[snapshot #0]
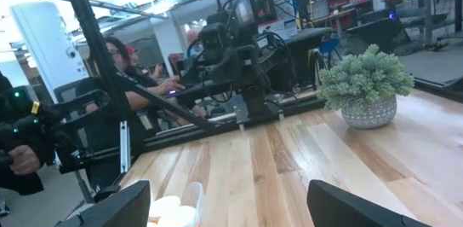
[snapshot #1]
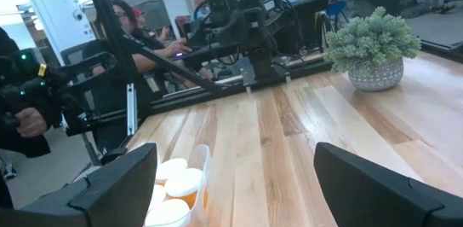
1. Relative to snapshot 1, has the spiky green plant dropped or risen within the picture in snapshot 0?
dropped
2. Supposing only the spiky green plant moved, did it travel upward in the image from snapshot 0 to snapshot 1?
yes
